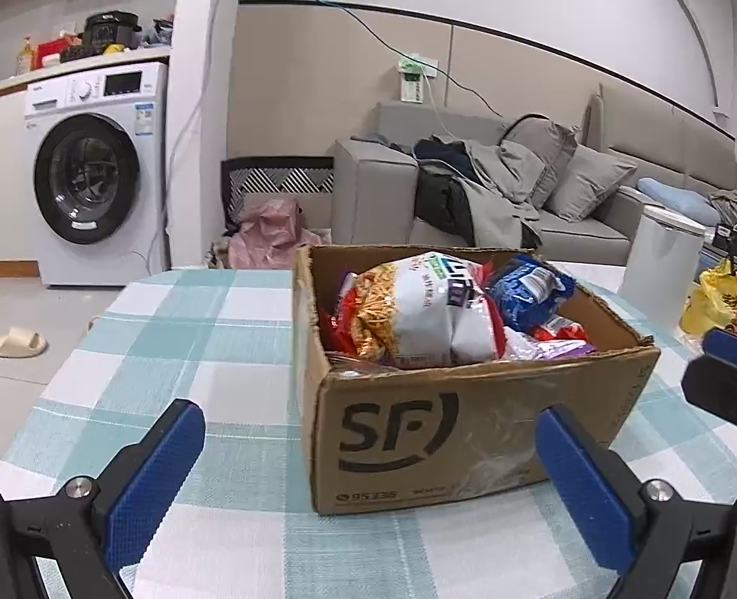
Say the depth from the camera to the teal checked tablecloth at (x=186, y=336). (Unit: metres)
0.456 m
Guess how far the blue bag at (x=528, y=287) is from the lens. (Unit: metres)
0.317 m
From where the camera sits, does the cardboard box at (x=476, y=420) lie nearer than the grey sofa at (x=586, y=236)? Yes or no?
yes
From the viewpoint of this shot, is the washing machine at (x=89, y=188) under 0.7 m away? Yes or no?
no
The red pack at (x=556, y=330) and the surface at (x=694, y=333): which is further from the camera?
the surface at (x=694, y=333)
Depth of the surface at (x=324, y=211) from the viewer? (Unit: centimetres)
243.3 cm
